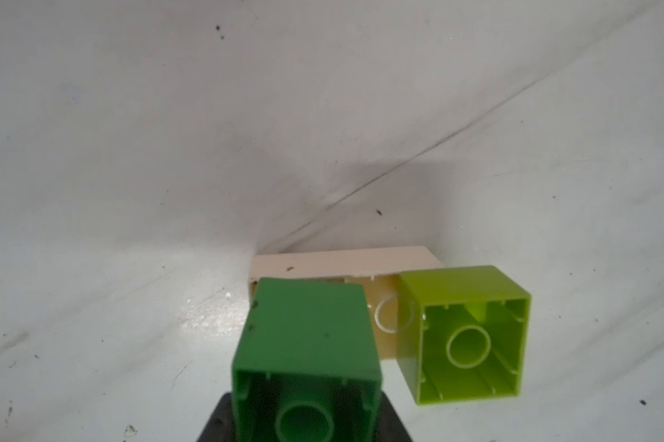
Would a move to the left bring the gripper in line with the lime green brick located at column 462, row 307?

no

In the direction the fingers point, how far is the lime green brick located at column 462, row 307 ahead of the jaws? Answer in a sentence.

The approach depth from the fingertips to the lime green brick located at column 462, row 307 is about 0.02 meters.

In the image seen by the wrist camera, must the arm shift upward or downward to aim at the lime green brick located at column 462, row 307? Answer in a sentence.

Aiming the end effector at the lime green brick located at column 462, row 307 requires, in the camera image, a move up.

